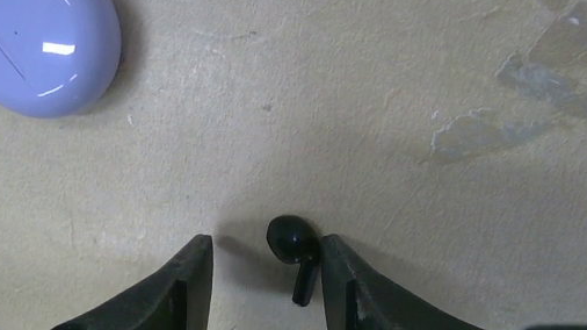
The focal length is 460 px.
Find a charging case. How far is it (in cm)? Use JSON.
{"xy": [37, 34], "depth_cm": 12.7}
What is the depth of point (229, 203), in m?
0.154
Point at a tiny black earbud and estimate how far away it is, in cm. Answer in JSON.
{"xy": [292, 239], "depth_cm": 14.8}
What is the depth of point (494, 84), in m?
0.131
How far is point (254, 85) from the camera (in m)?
0.142
